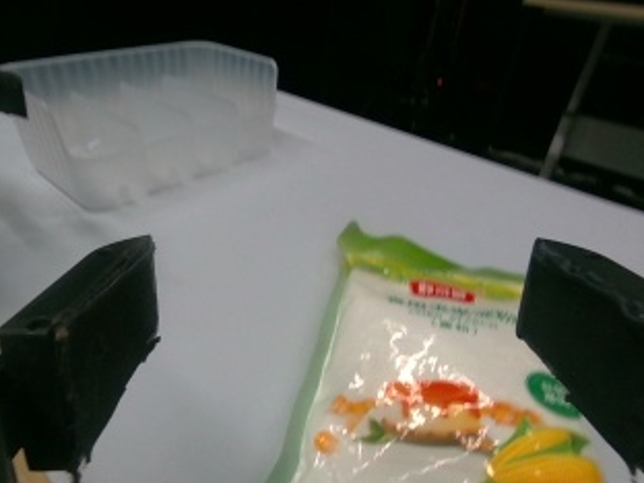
1. Next: the spot at pixel [589, 234] or the packet at [434, 389], which is closer to the camera?
the packet at [434, 389]
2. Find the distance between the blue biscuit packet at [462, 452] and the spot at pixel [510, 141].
blue biscuit packet not found
